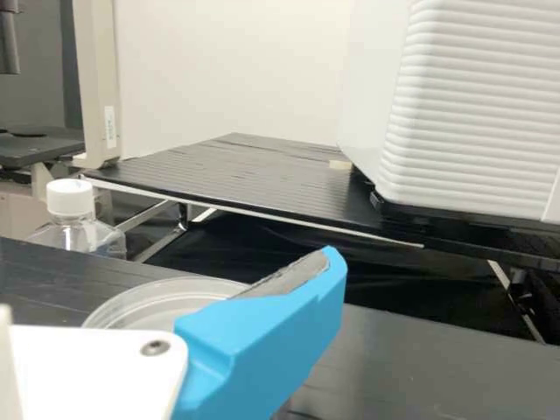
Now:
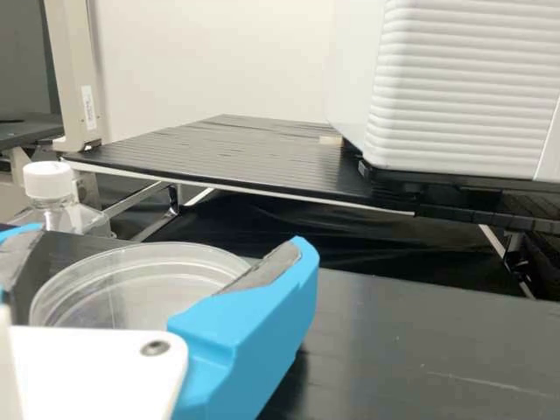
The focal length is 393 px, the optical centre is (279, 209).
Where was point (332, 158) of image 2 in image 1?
[342, 184]
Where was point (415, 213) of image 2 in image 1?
[424, 246]
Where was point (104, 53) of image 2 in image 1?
[122, 69]
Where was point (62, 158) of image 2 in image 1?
[82, 175]
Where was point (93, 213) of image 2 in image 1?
[108, 230]
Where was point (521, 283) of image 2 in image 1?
[525, 316]
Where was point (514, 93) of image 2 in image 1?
[523, 138]
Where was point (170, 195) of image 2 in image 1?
[179, 211]
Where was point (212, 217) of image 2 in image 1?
[220, 234]
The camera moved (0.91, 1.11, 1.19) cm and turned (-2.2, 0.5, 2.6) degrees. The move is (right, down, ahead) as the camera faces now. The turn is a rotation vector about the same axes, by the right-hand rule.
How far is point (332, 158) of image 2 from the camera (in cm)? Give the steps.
In image 1: (342, 184)
Lens distortion: small
Corrected for the turn = (342, 184) rotated by (2.2, -0.5, -2.6) degrees = (337, 166)
Shift in y = 166 - 158 = 8 px, too small to triangulate
Depth by eye ≈ 59.4 cm
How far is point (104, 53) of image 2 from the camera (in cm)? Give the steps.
In image 1: (122, 69)
Lens distortion: small
Corrected for the turn = (122, 69) rotated by (2.2, -0.5, -2.6) degrees = (109, 59)
Shift in y = 59 - 53 = 6 px, too small to triangulate
Depth by eye ≈ 126.3 cm
